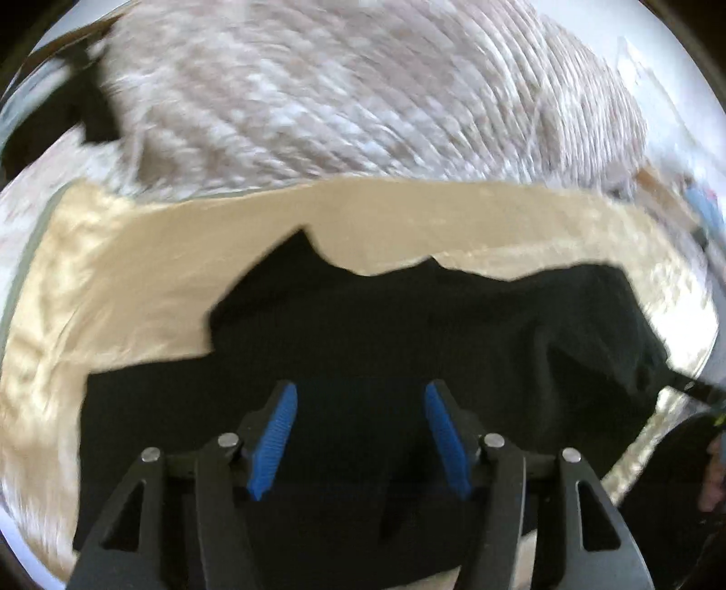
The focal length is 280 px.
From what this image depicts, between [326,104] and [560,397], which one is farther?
[326,104]

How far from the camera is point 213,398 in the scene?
158mm

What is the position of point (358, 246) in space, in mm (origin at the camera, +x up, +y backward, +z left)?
(64, -272, 1)

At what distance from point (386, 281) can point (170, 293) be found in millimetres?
197

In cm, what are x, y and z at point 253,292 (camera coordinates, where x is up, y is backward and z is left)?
(1.5, -21.7, 8.6)

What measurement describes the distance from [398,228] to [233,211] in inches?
8.12

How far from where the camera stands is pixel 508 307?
214 mm

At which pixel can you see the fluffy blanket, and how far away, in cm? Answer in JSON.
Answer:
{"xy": [318, 91], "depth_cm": 35.5}

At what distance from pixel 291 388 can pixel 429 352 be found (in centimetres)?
10.5

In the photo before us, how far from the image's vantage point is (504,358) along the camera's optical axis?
0.186 meters

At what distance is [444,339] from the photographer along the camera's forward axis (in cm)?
19.3

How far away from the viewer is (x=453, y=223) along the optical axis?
0.312m

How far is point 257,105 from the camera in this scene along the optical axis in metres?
0.340

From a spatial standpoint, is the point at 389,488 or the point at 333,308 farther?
the point at 333,308

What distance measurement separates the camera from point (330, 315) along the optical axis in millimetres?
202

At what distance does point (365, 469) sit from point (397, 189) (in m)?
0.336

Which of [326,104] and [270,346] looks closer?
[270,346]

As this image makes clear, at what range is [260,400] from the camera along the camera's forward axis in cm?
16.0
